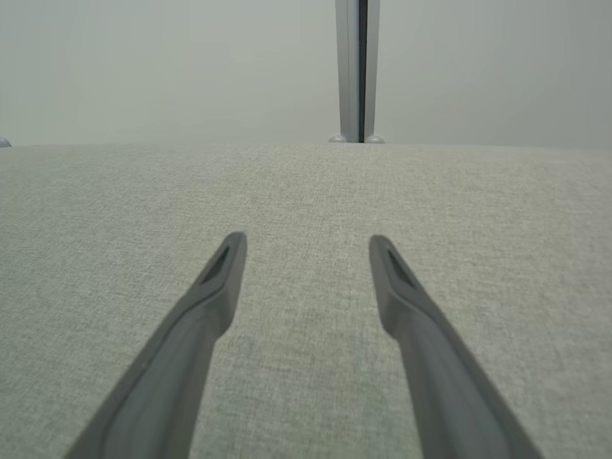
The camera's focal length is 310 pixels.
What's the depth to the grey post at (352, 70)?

The camera sees the grey post at (352, 70) at a depth of 52.9 cm.

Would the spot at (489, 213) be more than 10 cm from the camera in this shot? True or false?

true

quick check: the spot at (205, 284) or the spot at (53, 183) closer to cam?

Measured from the camera, the closer of the spot at (205, 284) and the spot at (53, 183) is the spot at (205, 284).

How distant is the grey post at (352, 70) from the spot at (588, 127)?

As the crow flies, the spot at (588, 127) to the grey post at (352, 70) is 39.6 cm.

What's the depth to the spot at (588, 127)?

The spot at (588, 127) appears at a camera distance of 47.6 cm.

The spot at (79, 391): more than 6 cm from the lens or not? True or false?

true

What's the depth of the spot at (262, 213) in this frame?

The spot at (262, 213) is at a depth of 21.6 cm.

